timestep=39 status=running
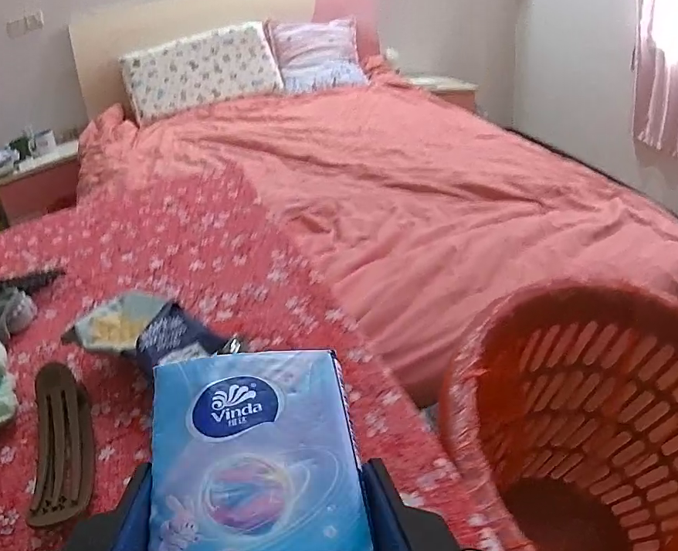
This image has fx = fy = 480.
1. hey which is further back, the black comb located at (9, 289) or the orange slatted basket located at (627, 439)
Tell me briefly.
Farther: the orange slatted basket
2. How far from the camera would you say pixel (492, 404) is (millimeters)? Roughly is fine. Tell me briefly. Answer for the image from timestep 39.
314 millimeters or so.
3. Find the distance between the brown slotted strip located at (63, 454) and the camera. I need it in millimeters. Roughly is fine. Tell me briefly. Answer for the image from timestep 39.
I'd say 185 millimeters.
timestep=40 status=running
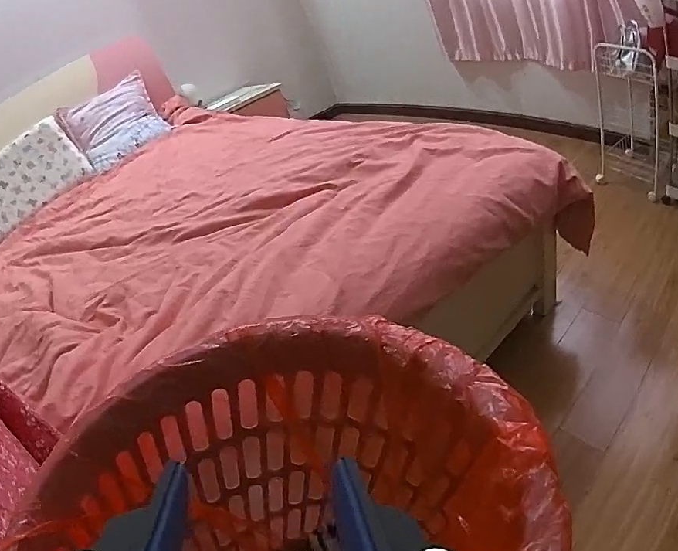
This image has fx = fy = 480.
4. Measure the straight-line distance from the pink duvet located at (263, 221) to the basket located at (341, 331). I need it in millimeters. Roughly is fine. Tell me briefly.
About 767 millimeters, straight-line.
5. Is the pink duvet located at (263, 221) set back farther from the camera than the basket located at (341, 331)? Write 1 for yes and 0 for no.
1
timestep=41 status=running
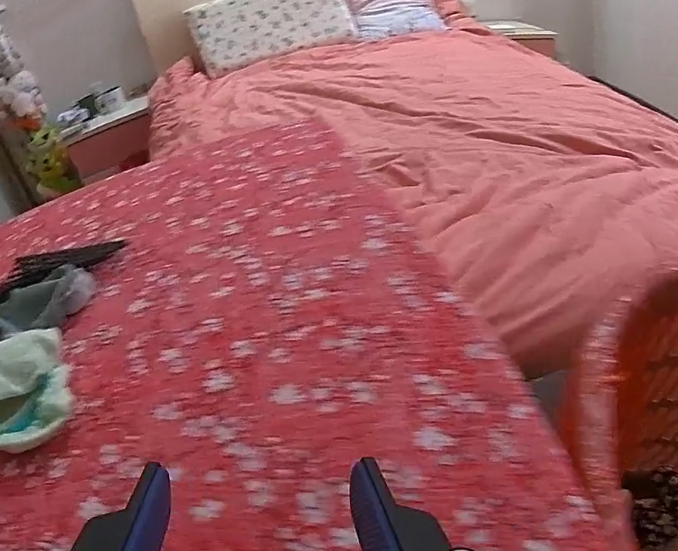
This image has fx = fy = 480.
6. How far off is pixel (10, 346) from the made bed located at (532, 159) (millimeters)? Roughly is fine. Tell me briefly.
Best guess: 939 millimeters.
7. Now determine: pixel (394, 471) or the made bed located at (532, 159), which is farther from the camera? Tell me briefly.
The made bed located at (532, 159).
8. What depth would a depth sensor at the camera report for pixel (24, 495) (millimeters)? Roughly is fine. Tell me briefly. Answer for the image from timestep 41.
Somewhere near 164 millimeters.
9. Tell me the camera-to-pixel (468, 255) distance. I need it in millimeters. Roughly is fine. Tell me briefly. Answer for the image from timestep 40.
Somewhere near 786 millimeters.
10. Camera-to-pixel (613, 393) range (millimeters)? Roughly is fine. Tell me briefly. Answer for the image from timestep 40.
Roughly 954 millimeters.
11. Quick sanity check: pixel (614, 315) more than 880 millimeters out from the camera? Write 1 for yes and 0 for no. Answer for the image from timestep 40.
1
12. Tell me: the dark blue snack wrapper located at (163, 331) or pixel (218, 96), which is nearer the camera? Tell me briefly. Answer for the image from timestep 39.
The dark blue snack wrapper located at (163, 331) is closer.
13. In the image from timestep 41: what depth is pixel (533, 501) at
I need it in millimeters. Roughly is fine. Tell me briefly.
It's about 145 millimeters away.
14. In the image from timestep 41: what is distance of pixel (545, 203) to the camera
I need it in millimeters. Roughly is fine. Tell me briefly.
I'd estimate 738 millimeters.
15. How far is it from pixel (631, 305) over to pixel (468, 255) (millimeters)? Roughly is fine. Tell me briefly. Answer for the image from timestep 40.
Best guess: 712 millimeters.
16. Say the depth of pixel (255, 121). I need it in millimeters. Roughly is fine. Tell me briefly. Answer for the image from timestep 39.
Roughly 1686 millimeters from the viewpoint.
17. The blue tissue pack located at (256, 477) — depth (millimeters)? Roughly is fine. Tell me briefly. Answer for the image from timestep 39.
Close to 95 millimeters.
